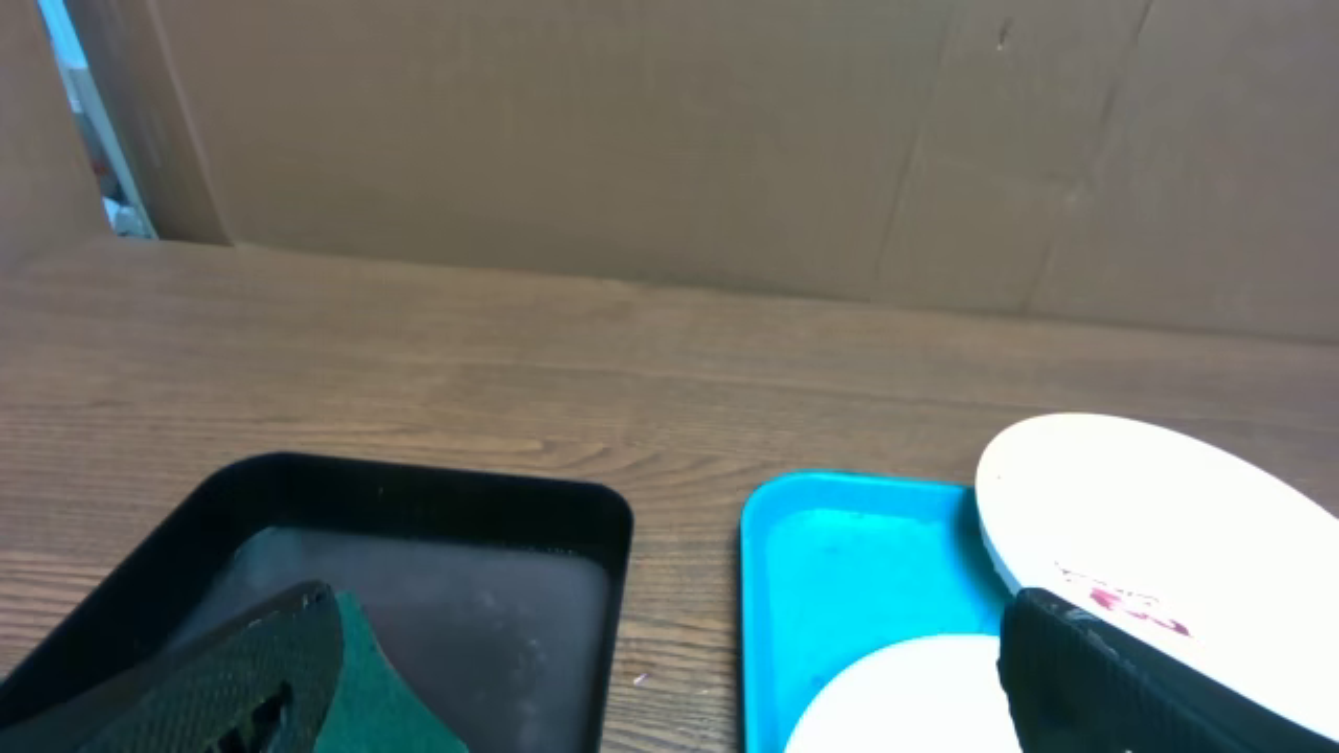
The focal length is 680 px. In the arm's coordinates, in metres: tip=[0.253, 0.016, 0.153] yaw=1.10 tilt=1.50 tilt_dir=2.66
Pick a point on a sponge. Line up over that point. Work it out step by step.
Sponge: pixel (388, 701)
Where the gripper would land: below the picture
Gap right in the picture ~ -0.089 m
Gap up in the picture ~ 0.087 m
Picture right, in the arm's axes = (cos(yaw), sin(yaw)) = (cos(1.10), sin(1.10)) = (0.454, 0.891)
Picture up, in the arm's axes = (-sin(yaw), cos(yaw)) = (-0.891, 0.454)
Move = gap right * picture right + gap up * picture up = -0.089 * (0.454, 0.891) + 0.087 * (-0.891, 0.454) = (-0.118, -0.040) m
New position = tip + move = (0.253, 0.016) + (-0.118, -0.040) = (0.135, -0.024) m
Distance to move = sqrt((-0.118)**2 + (-0.040)**2) = 0.125 m
Lined up to begin with (within 0.02 m)? 0.125 >= 0.02, so no
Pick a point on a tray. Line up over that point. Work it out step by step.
Tray: pixel (837, 586)
Where the gripper would land: below the picture
Gap right in the picture ~ 0.094 m
Gap up in the picture ~ 0.162 m
Picture right, in the arm's axes = (cos(yaw), sin(yaw)) = (cos(1.10), sin(1.10)) = (0.454, 0.891)
Picture up, in the arm's axes = (-sin(yaw), cos(yaw)) = (-0.891, 0.454)
Move = gap right * picture right + gap up * picture up = 0.094 * (0.454, 0.891) + 0.162 * (-0.891, 0.454) = (-0.102, 0.157) m
New position = tip + move = (0.253, 0.016) + (-0.102, 0.157) = (0.151, 0.173) m
Distance to move = sqrt((-0.102)**2 + 0.157**2) = 0.187 m
Lined up to begin with (within 0.02 m)? 0.187 >= 0.02, so no
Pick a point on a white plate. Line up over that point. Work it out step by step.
White plate: pixel (1172, 526)
Where the gripper would land: below the picture
Gap right in the picture ~ 0.282 m
Gap up in the picture ~ 0.206 m
Picture right, in the arm's axes = (cos(yaw), sin(yaw)) = (cos(1.10), sin(1.10)) = (0.454, 0.891)
Picture up, in the arm's axes = (-sin(yaw), cos(yaw)) = (-0.891, 0.454)
Move = gap right * picture right + gap up * picture up = 0.282 * (0.454, 0.891) + 0.206 * (-0.891, 0.454) = (-0.056, 0.345) m
New position = tip + move = (0.253, 0.016) + (-0.056, 0.345) = (0.197, 0.361) m
Distance to move = sqrt((-0.056)**2 + 0.345**2) = 0.350 m
Lined up to begin with (within 0.02 m)? 0.350 >= 0.02, so no
